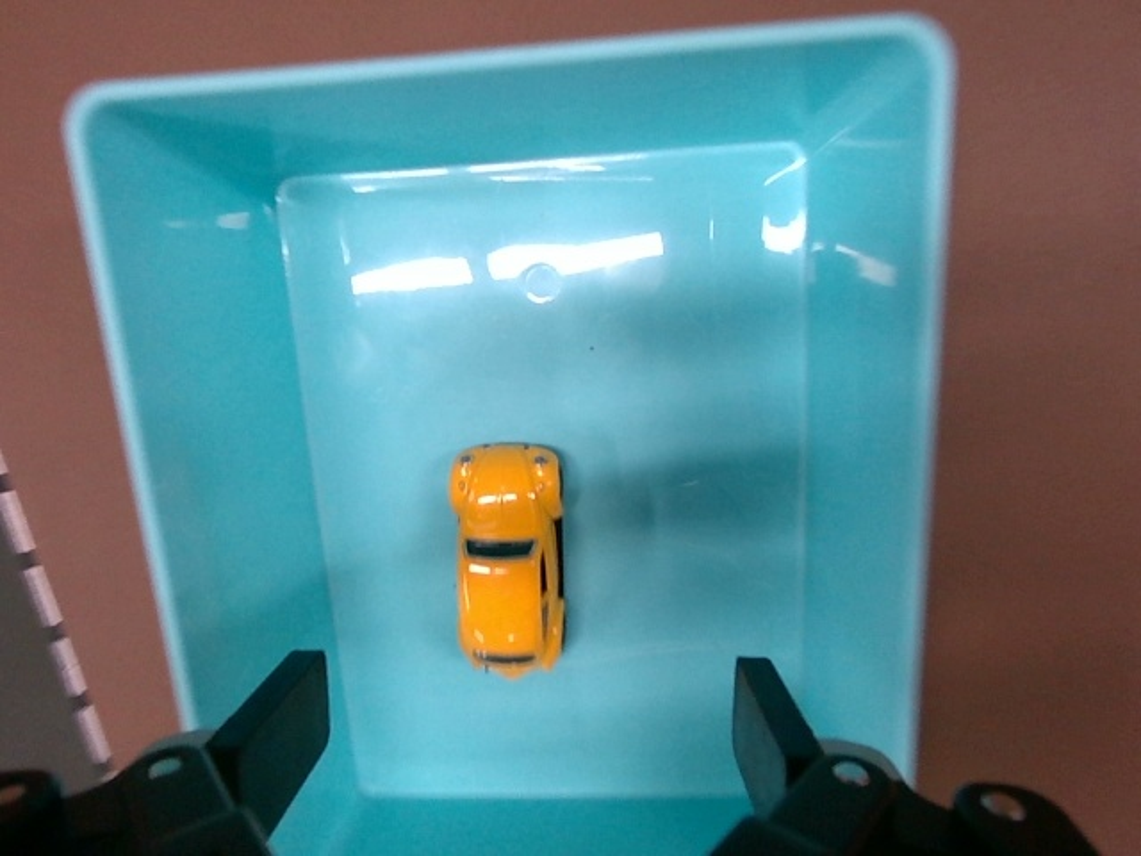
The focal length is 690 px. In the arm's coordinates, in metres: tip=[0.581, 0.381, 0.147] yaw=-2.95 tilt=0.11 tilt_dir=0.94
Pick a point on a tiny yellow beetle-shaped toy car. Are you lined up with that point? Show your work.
Tiny yellow beetle-shaped toy car: at (508, 582)
Spot straight below the gripper: (579, 519)
Error right in the picture ≈ -0.026 m
Error up in the picture ≈ -0.015 m
Picture right, in the arm's axes = (cos(yaw), sin(yaw)) = (cos(-2.95), sin(-2.95)) = (-0.982, -0.190)
Picture up, in the arm's axes = (-sin(yaw), cos(yaw)) = (0.190, -0.982)
Move = error right * picture right + error up * picture up = -0.026 * (-0.982, -0.190) + (-0.015) * (0.190, -0.982) = (0.023, 0.020) m
Goal = tip + move = (0.581, 0.381) + (0.023, 0.020) = (0.604, 0.401) m
Distance to move = sqrt(0.023^2 + 0.020^2) = 0.030 m
Lined up (within 0.02 m)? 0.030 >= 0.02, so no
